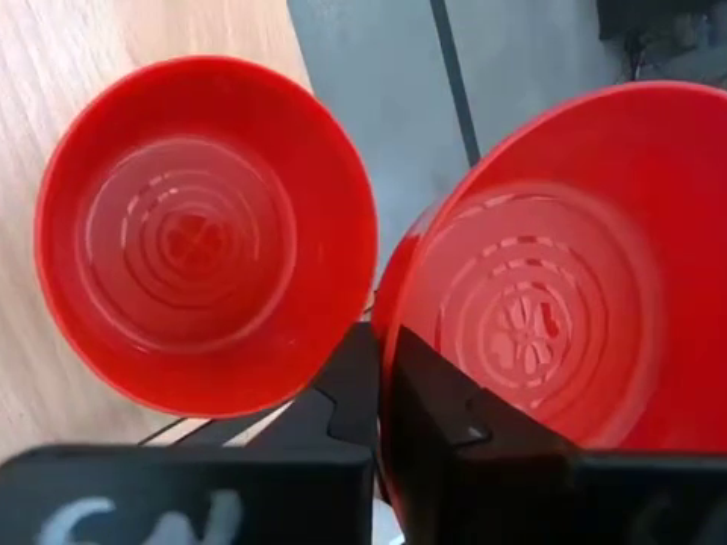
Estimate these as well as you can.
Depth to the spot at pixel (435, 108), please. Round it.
150 centimeters.

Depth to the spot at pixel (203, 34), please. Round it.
22 centimeters.

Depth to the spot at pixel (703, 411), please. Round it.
16 centimeters.

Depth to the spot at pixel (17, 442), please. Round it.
18 centimeters.

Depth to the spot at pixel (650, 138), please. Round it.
13 centimeters.

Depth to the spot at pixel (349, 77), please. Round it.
130 centimeters.

